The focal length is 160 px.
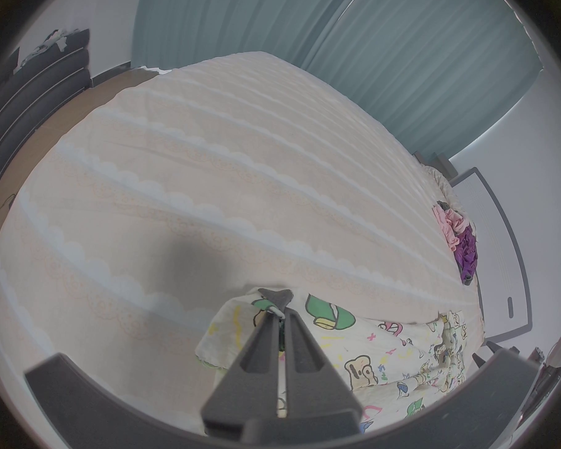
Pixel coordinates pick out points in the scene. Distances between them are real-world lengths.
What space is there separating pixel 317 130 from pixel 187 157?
0.837 feet

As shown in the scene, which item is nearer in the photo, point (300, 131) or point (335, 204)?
point (335, 204)

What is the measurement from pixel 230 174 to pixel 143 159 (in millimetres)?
89

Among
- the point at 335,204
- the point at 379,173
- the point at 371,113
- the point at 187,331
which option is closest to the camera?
the point at 187,331

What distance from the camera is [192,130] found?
0.159 metres

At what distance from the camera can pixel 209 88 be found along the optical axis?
0.221 m

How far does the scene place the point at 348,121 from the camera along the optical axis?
0.446 m

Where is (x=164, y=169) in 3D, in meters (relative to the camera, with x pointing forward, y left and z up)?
(0.124, 0.107, 0.051)

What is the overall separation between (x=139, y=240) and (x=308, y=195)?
0.170 m

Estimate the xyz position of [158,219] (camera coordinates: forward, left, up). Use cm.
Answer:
(10.5, 9.3, 0.4)

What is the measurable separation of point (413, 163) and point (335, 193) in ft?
3.473

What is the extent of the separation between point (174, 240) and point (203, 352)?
0.079m

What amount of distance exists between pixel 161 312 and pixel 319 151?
0.285 meters

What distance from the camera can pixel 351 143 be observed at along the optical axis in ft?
1.135

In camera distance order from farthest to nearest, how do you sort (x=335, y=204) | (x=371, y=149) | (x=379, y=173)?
(x=371, y=149)
(x=379, y=173)
(x=335, y=204)

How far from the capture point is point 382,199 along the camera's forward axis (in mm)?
280

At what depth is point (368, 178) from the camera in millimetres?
292

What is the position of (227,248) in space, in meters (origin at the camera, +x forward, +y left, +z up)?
(0.119, 0.041, -0.018)

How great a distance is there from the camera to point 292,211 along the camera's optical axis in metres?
0.164

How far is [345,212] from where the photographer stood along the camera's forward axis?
20.3 centimetres

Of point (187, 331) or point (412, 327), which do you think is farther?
point (412, 327)

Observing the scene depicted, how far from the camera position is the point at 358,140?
1.261 ft

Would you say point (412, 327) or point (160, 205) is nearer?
point (160, 205)
